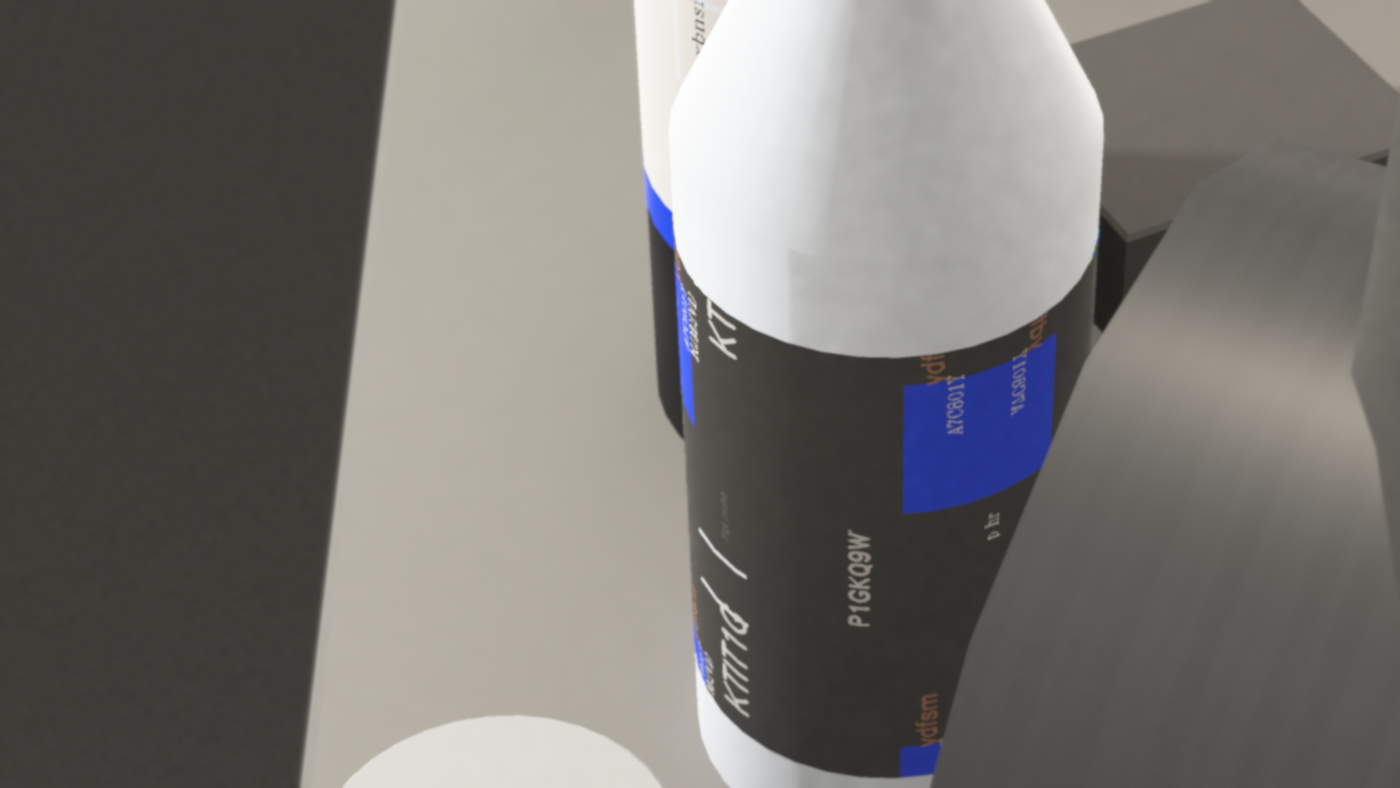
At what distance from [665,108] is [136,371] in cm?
143.3

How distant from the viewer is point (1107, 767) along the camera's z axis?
234 mm

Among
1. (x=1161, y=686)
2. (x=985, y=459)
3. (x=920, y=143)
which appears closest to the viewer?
(x=1161, y=686)

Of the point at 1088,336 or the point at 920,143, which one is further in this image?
the point at 1088,336

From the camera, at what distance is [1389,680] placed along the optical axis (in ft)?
0.75

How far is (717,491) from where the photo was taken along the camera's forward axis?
17.09 inches

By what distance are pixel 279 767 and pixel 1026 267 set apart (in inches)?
50.79

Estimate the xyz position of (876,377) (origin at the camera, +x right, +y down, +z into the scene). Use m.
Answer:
(0.022, -0.002, 0.405)

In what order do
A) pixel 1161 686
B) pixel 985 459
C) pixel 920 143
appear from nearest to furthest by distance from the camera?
pixel 1161 686 < pixel 920 143 < pixel 985 459

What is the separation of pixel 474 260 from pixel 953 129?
191mm

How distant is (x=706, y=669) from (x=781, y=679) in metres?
0.02

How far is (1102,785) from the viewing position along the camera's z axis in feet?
0.77

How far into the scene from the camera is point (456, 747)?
404mm

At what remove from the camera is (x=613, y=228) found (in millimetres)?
572

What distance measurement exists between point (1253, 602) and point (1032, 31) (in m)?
0.17

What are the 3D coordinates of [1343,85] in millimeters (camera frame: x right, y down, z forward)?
(109, -52, 554)

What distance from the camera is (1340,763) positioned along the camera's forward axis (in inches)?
8.95

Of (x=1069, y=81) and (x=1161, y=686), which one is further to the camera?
(x=1069, y=81)

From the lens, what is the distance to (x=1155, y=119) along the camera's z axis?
0.55m

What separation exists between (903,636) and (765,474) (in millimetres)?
31

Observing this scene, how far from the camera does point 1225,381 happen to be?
24.2 cm

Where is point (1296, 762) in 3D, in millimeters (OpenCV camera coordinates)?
(42, 26, 229)
